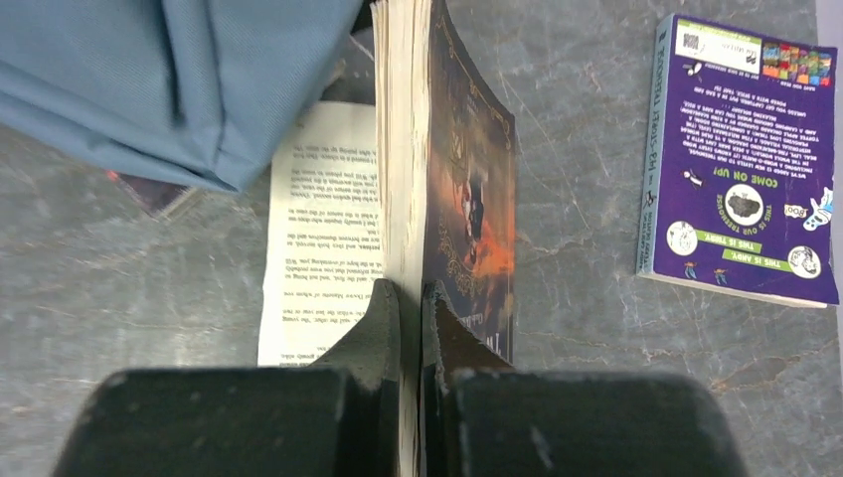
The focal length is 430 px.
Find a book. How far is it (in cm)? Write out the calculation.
Position in the image: (739, 163)
Endpoints: (646, 153), (833, 168)
Apparent size = sqrt((833 - 646)**2 + (168 - 153)**2) = 188 px
Real size ~ 13.5 cm
Distance = focal length * real size / apparent size = 430 * 13.5 / 188 = 30.9 cm
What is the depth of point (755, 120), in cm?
31.0
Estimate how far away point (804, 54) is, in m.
0.322
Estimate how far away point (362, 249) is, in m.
0.276
